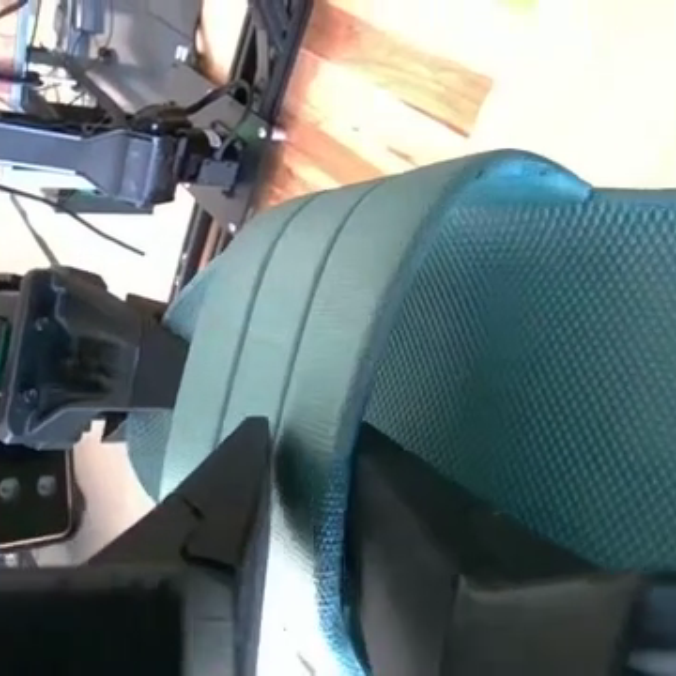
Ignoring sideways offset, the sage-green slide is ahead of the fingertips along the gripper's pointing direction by 0.7 centimeters.
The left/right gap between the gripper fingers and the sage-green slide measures 4.9 centimeters right.
